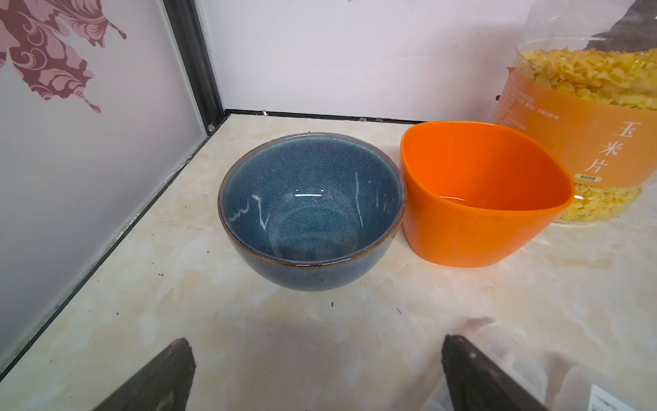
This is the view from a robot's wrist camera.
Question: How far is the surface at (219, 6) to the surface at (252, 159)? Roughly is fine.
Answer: 30 centimetres.

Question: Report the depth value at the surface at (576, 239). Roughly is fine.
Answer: 25 centimetres.

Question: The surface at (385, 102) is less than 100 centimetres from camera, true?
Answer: Yes.

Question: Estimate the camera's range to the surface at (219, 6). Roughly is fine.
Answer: 38 centimetres.

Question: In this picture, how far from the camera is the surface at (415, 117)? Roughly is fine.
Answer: 43 centimetres.

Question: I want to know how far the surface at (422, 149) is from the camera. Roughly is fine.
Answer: 25 centimetres.

